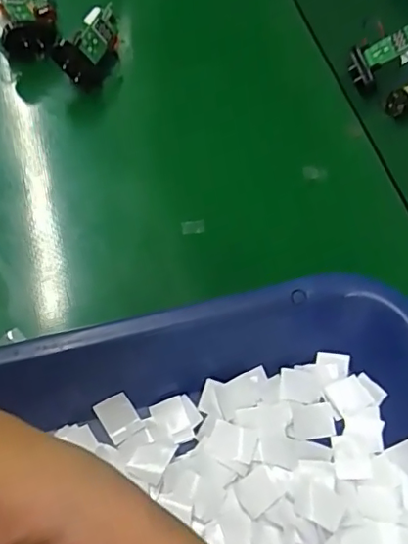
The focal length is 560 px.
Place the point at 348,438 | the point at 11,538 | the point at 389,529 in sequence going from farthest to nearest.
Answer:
the point at 348,438, the point at 389,529, the point at 11,538

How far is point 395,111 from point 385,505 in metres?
0.239

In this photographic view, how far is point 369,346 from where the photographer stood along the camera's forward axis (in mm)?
257

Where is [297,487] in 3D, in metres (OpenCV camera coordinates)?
(0.039, 0.090, 0.232)

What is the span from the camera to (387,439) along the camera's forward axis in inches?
9.76

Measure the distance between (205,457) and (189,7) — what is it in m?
0.729

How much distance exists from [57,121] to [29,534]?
0.880 m

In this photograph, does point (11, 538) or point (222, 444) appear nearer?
point (11, 538)

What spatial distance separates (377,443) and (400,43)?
9.59 inches

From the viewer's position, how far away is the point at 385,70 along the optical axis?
0.357 m

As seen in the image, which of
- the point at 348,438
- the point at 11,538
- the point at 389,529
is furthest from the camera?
the point at 348,438

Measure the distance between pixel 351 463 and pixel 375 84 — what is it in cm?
23.9

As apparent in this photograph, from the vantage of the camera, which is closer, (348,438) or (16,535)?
(16,535)

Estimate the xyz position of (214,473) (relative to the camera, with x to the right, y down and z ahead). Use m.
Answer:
(0.005, 0.085, 0.234)

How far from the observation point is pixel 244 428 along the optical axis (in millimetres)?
245

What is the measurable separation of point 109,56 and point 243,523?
27.6cm

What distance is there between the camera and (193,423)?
24.6 cm

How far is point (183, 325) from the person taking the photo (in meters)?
0.242

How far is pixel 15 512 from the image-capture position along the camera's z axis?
0.113m

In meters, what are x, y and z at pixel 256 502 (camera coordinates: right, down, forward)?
(0.022, 0.095, 0.228)

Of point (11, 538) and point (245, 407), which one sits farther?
point (245, 407)

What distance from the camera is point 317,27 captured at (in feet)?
2.248

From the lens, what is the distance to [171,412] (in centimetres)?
24.9
